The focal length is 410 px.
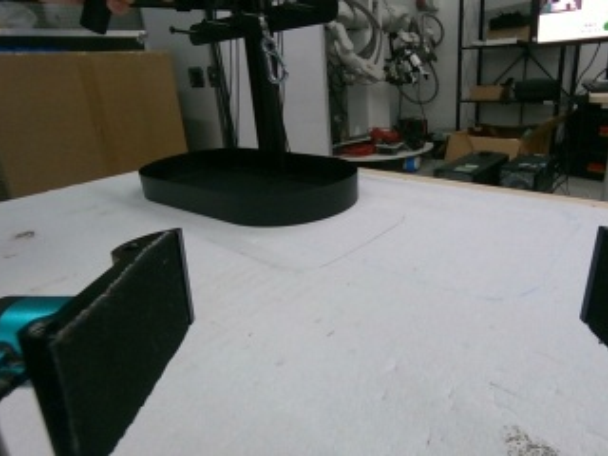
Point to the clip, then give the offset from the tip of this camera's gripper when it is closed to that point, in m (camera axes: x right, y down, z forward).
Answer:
(274, 59), offset (-0.053, -0.203, 0.376)

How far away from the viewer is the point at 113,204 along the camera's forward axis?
0.506 m

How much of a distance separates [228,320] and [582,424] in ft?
0.590

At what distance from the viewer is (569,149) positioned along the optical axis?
7.892ft

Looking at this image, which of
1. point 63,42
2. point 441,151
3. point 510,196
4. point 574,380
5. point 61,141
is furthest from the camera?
point 441,151

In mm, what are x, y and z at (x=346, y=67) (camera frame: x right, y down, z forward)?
(321, -1188, 3033)

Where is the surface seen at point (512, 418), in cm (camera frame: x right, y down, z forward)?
(8.2, 7.6, 15.5)

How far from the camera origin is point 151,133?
202.3cm

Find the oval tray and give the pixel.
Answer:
(249, 187)

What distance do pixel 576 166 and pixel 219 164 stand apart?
257.6cm

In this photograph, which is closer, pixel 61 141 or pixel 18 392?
pixel 18 392

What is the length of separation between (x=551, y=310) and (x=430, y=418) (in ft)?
0.352

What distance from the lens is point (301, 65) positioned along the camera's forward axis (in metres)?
2.366

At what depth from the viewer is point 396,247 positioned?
1.022ft

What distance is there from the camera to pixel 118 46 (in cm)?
210.6

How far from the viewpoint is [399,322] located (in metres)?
0.224

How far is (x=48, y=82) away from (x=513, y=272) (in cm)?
197.8

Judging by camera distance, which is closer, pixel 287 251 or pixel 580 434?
pixel 580 434

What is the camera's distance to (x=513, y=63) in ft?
9.494
